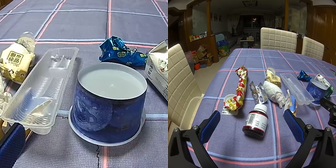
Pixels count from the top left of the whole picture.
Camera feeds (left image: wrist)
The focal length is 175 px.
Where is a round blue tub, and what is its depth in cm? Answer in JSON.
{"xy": [110, 103], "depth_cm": 14.4}
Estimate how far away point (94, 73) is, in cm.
17.3
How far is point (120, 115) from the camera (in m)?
0.15
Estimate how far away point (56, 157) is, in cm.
16.9
